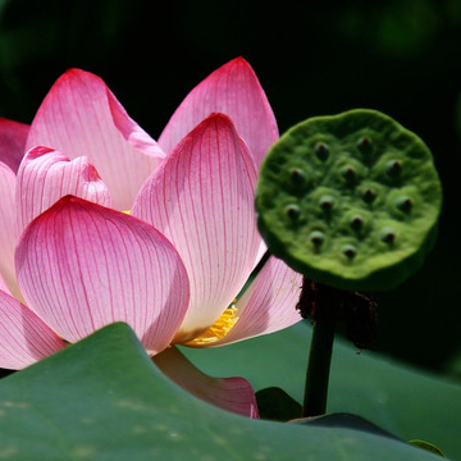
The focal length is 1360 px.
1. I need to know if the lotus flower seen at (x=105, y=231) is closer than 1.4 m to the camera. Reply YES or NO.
YES
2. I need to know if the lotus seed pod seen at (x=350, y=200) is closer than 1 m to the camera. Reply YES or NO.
YES
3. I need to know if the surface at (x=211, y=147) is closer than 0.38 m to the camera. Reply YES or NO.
NO
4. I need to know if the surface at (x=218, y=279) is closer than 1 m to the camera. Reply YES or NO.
YES
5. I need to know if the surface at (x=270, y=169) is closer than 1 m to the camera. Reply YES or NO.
YES
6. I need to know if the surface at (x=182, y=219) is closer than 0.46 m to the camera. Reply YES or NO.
NO
